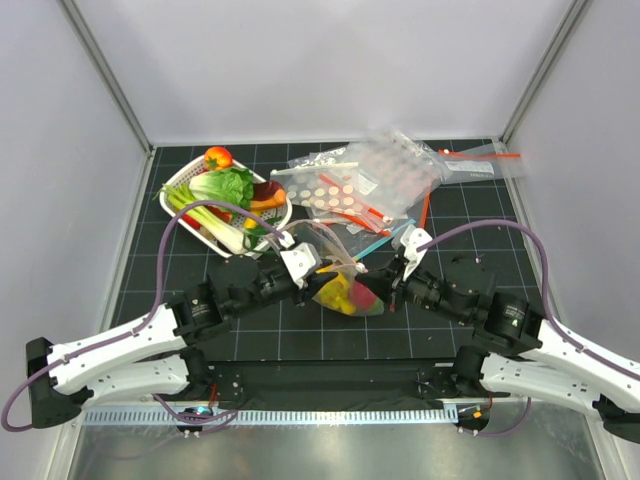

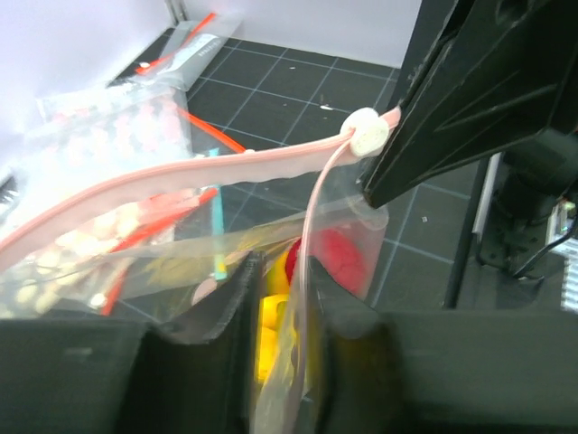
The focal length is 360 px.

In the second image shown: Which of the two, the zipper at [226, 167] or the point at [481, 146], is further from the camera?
It would be the point at [481, 146].
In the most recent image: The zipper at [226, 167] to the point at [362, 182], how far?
Close to 0.057 meters.
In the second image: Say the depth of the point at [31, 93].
It's about 0.607 meters away.
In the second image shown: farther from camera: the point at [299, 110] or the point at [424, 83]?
Probably the point at [299, 110].
